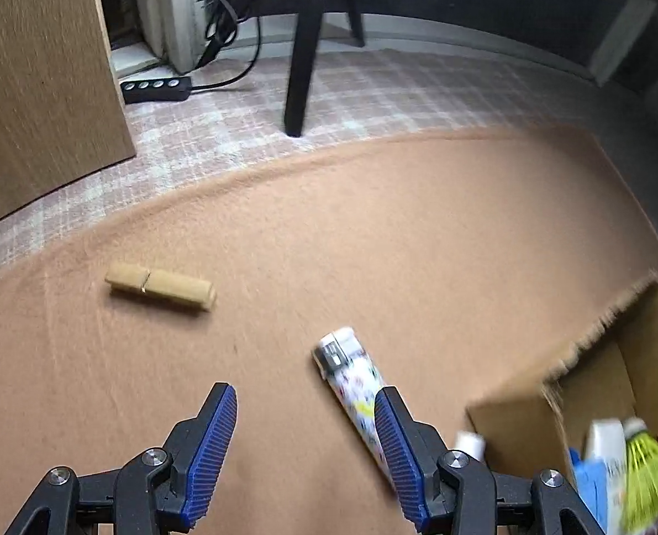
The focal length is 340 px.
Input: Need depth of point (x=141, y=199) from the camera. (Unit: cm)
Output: 17.9
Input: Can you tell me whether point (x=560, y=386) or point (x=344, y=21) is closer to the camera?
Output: point (x=560, y=386)
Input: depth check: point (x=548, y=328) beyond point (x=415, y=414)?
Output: yes
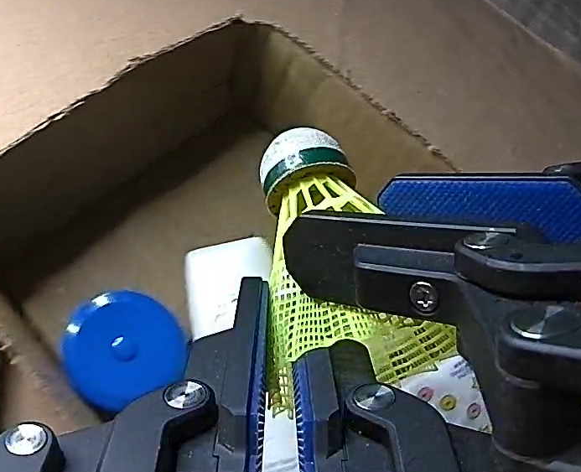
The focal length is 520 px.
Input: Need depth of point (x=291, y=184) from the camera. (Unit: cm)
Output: 14.0
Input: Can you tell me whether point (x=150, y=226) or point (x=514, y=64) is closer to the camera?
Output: point (x=150, y=226)
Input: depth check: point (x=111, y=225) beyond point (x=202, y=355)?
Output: yes
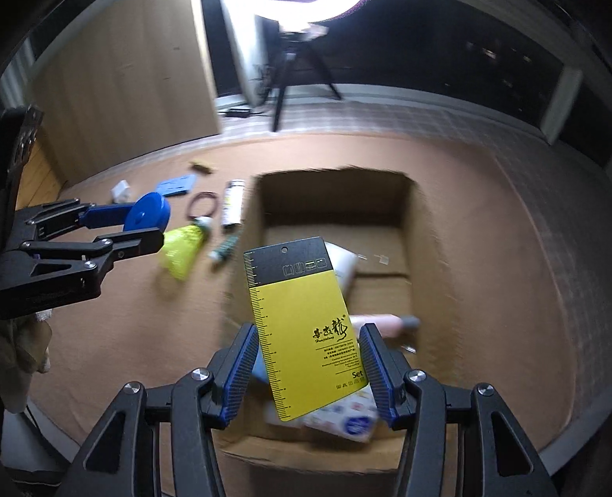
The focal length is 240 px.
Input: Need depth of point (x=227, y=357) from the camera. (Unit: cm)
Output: 8.4
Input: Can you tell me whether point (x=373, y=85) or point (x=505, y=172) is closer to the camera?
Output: point (x=505, y=172)
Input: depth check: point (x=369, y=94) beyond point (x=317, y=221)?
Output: yes
